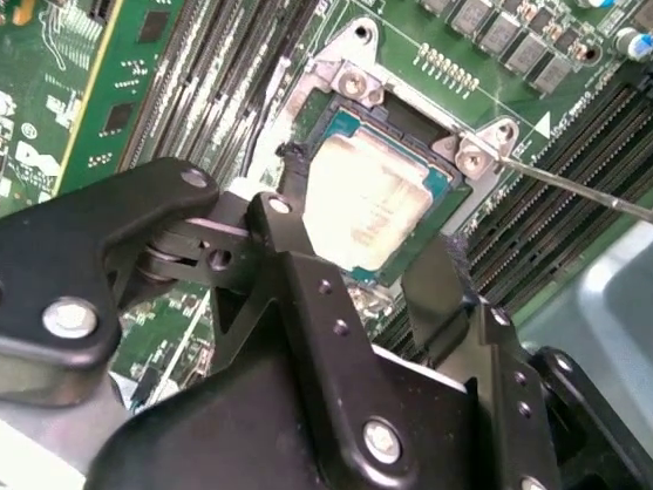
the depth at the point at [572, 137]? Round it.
6 in

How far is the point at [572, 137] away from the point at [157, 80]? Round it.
5 in

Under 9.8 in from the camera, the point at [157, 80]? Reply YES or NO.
YES

